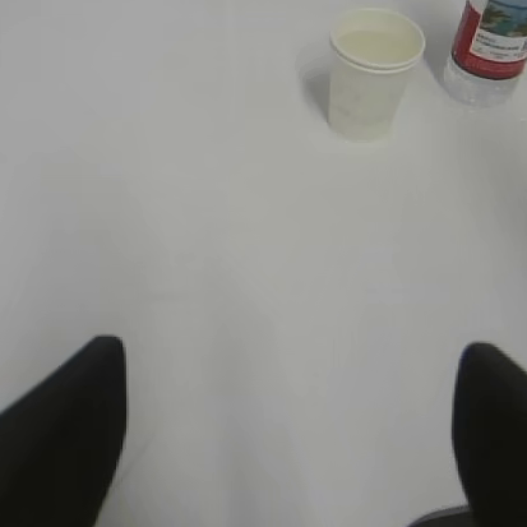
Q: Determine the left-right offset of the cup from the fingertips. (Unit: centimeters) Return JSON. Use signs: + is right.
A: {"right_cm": 6.5}
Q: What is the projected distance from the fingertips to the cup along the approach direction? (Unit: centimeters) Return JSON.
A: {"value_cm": 38.6}
